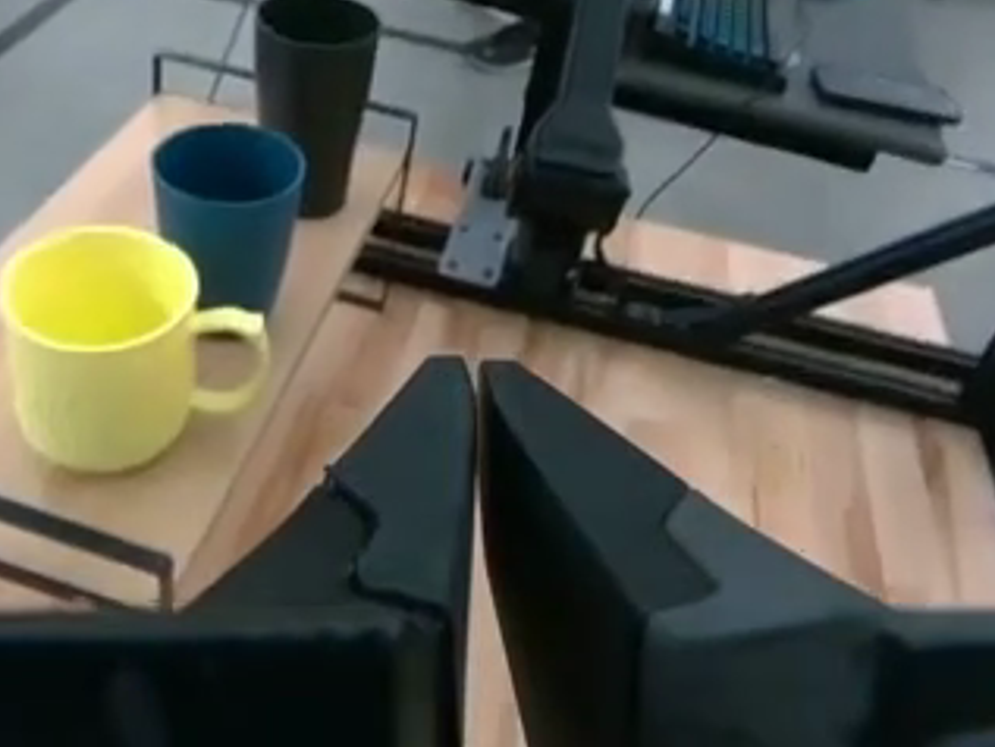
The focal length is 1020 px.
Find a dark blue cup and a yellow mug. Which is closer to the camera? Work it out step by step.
Dark blue cup: at (224, 164), depth ≈ 55.9 cm
Yellow mug: at (98, 287), depth ≈ 49.1 cm
Compare the depths: 49.1 < 55.9
Answer: yellow mug
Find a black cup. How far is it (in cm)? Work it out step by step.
Position in the image: (315, 26)
Endpoints: (258, 105), (365, 105)
Size in pixels = 365 - 258 = 107 px
Actual size ≈ 6.6 cm
Distance from the camera = focal length · actual size / size in pixels = 1020 · 6.6 / 107 = 62.9 cm
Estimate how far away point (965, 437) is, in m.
0.79
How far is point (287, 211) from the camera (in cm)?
52.1
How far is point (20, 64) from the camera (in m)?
2.68
